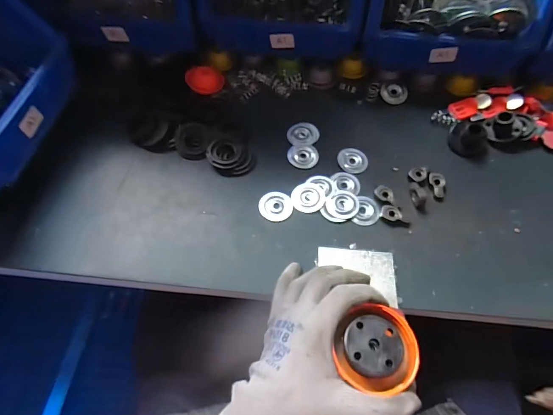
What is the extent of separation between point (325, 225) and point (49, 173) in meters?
0.297

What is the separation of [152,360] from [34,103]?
32.2 cm

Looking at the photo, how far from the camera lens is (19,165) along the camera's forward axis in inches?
12.95

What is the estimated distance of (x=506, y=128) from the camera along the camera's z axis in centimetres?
40.0

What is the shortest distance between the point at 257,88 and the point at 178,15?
122 mm

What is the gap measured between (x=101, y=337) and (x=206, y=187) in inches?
12.34

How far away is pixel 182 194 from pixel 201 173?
0.103 feet

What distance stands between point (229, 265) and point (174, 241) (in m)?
0.062

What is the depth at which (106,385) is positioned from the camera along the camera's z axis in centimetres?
53.9

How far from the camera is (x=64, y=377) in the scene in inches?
16.96

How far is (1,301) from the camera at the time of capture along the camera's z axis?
862 mm

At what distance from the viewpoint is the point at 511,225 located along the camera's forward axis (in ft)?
1.180

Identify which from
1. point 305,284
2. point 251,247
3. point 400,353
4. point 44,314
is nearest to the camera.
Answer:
point 400,353

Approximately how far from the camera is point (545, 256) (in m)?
0.345

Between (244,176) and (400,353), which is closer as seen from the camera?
(400,353)

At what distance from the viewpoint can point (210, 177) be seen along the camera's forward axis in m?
0.377

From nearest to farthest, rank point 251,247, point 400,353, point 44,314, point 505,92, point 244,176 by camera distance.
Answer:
point 400,353, point 251,247, point 244,176, point 505,92, point 44,314

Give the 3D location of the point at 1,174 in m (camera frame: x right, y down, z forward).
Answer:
(-0.255, -0.031, 0.310)

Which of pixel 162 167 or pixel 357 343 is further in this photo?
pixel 162 167

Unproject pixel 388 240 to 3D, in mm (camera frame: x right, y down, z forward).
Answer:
(116, 35, 347)

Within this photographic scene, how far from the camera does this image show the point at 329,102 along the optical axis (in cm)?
43.6

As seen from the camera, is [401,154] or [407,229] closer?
[407,229]

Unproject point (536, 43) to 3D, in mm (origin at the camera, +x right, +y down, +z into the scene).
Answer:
(291, -184, 375)
